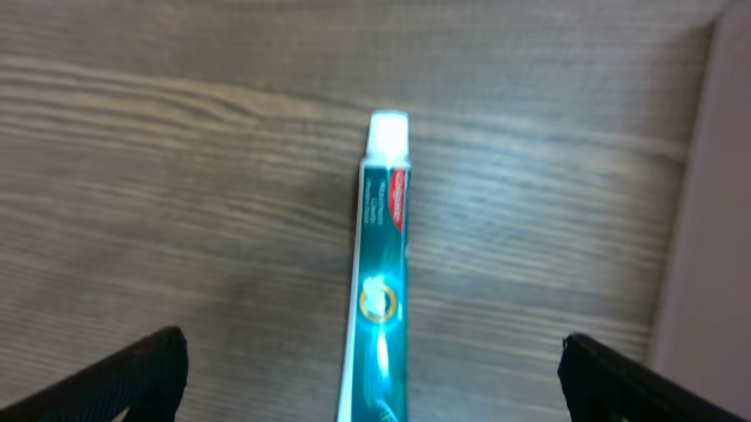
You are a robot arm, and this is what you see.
Query: how far do the fingers have to go forward to get to the tube seen at (373, 373)
A. 7 centimetres
B. 2 centimetres
C. 4 centimetres
Result: C. 4 centimetres
Query: Is the closest approach of the TCP's axis to the tube seen at (373, 373) within 3 centimetres?
A. No
B. Yes
Result: A. No
